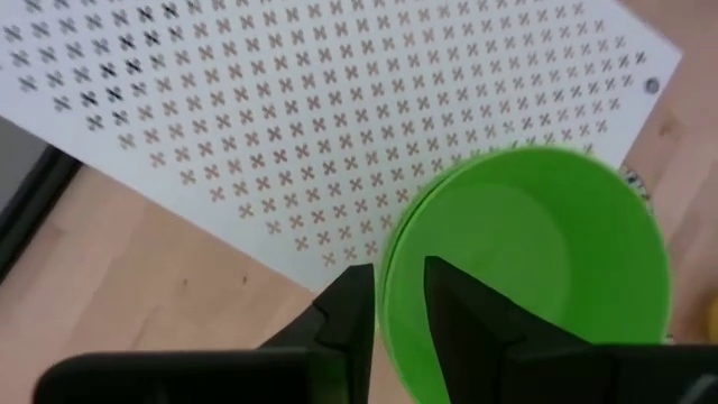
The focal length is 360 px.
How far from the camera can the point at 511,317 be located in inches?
2.65

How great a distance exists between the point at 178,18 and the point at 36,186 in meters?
0.224

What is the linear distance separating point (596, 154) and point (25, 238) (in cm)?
42.9

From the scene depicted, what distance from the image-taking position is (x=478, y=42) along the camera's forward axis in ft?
0.639

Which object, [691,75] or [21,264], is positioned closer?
[21,264]

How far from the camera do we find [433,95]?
19.1cm

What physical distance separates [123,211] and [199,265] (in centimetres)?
7.9

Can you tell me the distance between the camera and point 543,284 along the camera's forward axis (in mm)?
182

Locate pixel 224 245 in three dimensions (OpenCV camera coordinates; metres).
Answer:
(-0.125, 0.036, 0.329)

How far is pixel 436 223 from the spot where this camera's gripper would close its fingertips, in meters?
0.066

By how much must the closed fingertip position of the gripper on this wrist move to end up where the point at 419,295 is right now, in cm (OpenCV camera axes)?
(1.6, 2.2, 5.7)

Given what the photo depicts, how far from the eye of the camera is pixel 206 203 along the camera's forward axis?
0.175 m

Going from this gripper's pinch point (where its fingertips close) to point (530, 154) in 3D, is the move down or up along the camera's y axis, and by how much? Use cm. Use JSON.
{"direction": "up", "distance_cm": 4.0}

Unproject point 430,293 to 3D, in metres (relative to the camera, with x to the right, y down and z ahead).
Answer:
(0.018, 0.024, 0.098)

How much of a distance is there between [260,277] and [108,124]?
0.652 feet

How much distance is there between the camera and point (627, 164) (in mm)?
388

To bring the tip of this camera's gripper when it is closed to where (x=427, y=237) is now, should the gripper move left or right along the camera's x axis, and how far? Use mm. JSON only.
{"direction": "right", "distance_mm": 20}

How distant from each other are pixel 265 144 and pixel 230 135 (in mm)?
17

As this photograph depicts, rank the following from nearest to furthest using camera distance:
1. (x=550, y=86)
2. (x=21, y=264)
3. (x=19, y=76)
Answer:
(x=19, y=76) → (x=550, y=86) → (x=21, y=264)

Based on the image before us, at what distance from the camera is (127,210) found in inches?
12.43

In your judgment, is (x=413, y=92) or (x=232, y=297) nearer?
(x=413, y=92)

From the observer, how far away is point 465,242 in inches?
6.86

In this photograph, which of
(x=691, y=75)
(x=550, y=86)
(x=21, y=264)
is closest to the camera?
(x=550, y=86)

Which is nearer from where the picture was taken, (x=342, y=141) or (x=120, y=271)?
(x=342, y=141)

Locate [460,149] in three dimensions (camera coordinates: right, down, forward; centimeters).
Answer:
(5.2, -3.0, 19.4)

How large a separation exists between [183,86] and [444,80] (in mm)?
131

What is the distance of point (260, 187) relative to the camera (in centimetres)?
17.8
